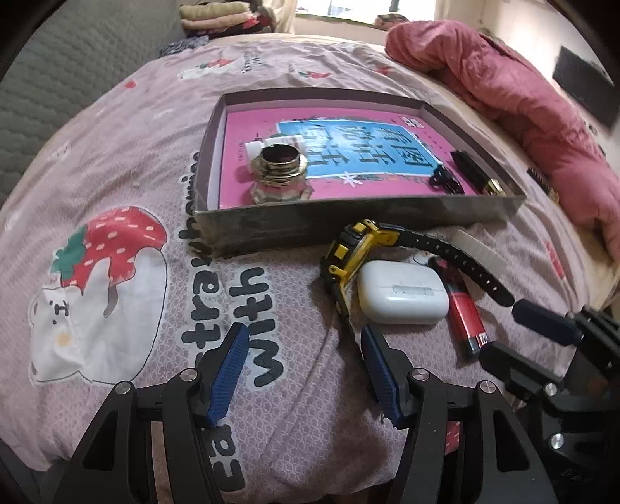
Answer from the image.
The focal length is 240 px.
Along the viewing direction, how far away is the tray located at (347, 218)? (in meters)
About 0.141 m
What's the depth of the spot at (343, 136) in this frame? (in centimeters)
About 22.7 cm
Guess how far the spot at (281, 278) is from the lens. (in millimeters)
About 143 mm
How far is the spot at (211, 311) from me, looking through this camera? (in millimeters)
About 124 mm
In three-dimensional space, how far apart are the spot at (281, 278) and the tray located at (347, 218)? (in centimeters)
About 5.3 cm
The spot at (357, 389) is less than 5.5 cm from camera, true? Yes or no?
No
